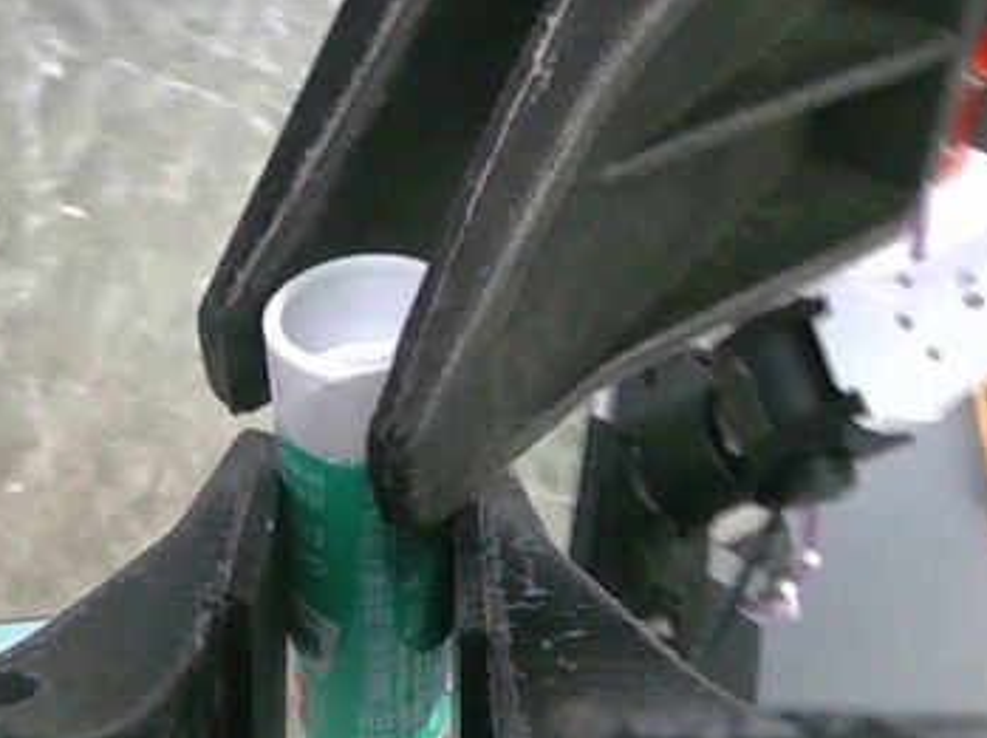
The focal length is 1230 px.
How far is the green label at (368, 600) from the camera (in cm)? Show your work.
Physical span ≈ 1.2 cm
Endpoints: (295, 606), (451, 595)
Apparent span = sqrt((451 - 295)^2 + (606 - 595)^2) = 156 px
Distance = focal length * physical span / apparent span = 1230 * 1.2 / 156 = 9.5 cm
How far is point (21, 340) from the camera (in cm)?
48.6
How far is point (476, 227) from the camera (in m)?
0.107
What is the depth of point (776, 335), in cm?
55.1
